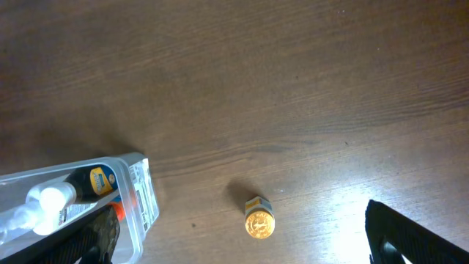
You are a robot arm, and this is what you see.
### Would the white cap near (57,197) remain out ahead of the end effector after it moves 8.9 inches forward?
nope

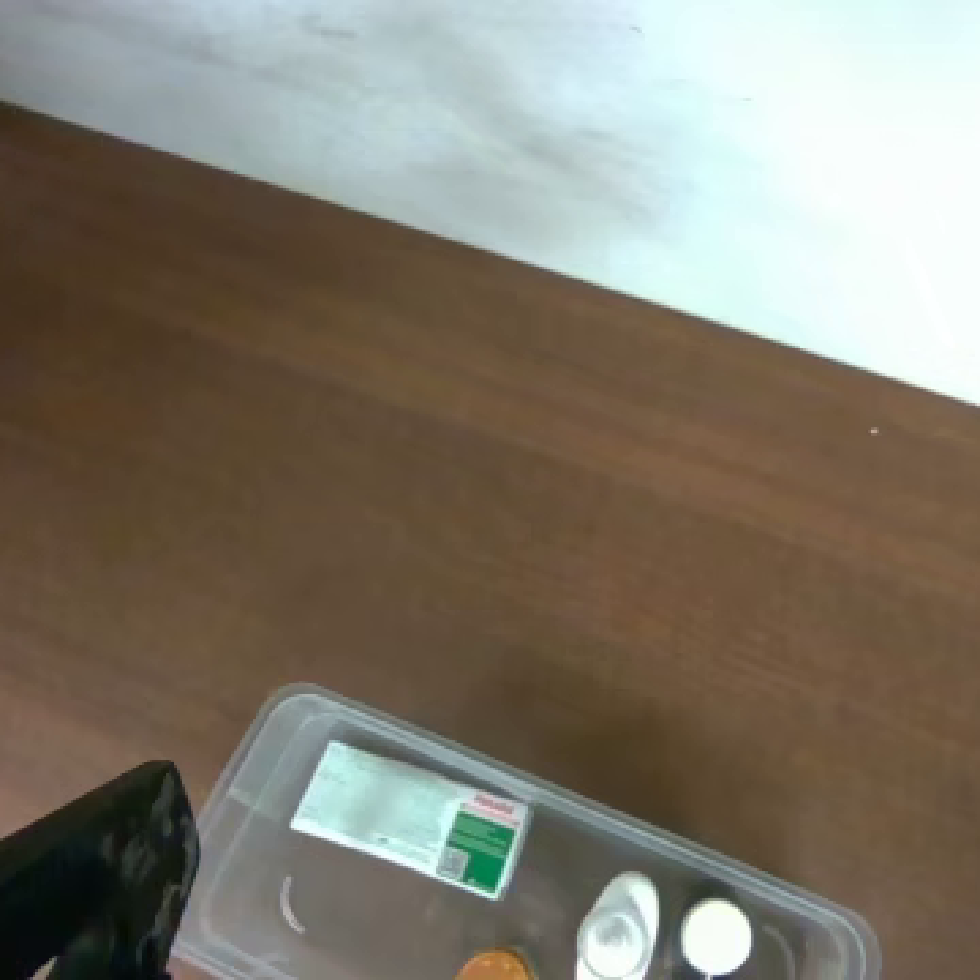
### Would the white cap near (714,926) remain out ahead of the end effector after it moves 20 inches forward?
nope

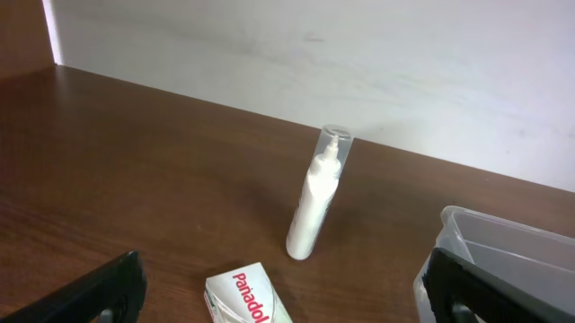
### Would the white spray bottle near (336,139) remain out ahead of the end effector after it moves 11 inches forward?
nope

